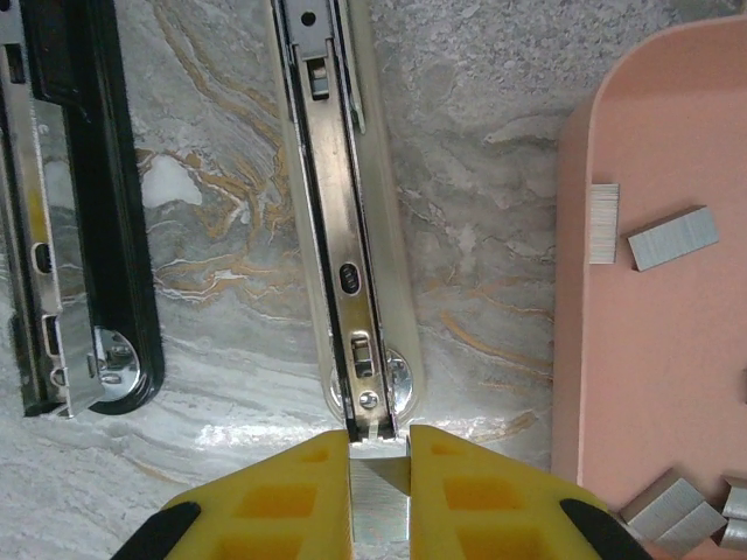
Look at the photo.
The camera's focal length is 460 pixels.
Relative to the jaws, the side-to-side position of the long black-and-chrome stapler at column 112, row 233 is 90mm left.
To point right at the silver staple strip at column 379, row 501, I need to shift 0mm left and 11mm down.
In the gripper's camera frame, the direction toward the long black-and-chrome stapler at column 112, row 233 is up.
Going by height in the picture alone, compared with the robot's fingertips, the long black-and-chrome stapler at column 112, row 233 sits higher.
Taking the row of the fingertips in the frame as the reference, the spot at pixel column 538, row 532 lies below it.
